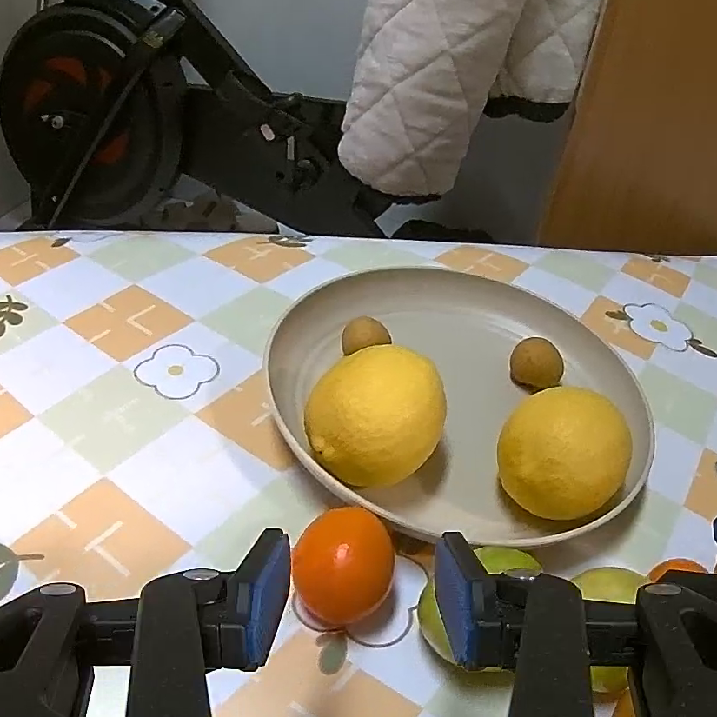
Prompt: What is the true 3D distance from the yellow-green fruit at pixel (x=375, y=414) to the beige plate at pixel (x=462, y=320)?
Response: They're about 5.8 inches apart.

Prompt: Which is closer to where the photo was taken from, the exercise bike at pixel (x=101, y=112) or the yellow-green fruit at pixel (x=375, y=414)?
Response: The yellow-green fruit, it seems.

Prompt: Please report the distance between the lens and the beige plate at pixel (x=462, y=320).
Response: The camera is 15.0 inches from the beige plate at pixel (x=462, y=320).

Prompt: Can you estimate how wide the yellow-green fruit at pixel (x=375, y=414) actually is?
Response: Around 2.3 inches across.

